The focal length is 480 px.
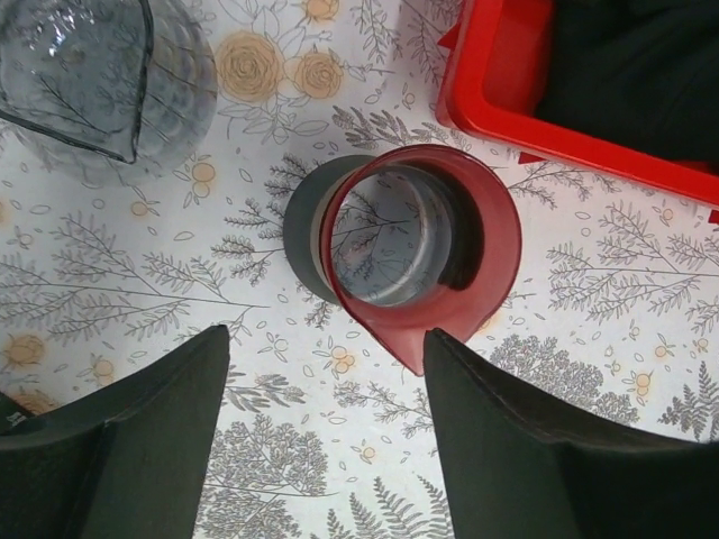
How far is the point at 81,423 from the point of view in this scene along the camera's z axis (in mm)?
73

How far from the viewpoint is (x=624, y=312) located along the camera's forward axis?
34.2cm

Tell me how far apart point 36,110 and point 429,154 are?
0.223m

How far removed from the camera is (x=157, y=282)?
0.279 meters

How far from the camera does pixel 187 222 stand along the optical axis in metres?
0.278

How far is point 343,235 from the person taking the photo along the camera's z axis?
29.7 cm

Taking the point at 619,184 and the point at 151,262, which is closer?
the point at 151,262

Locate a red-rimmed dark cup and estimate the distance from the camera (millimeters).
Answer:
[484, 224], 192 millimeters

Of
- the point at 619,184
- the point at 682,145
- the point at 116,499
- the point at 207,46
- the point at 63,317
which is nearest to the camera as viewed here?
the point at 116,499

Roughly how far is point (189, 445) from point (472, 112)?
0.185 meters

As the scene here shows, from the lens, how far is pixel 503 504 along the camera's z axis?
8.2 cm

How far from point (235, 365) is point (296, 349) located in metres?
0.038

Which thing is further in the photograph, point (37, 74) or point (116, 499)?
point (37, 74)

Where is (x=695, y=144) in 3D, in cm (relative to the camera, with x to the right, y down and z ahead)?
(20.7, -7.7, 30.7)

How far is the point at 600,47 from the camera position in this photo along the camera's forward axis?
0.281 meters

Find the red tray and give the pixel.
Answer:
(574, 145)

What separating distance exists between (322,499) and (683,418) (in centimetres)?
26.9

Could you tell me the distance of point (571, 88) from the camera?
0.942 ft

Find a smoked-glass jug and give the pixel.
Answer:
(69, 67)

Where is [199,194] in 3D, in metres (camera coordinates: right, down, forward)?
(-0.094, -0.044, 0.278)
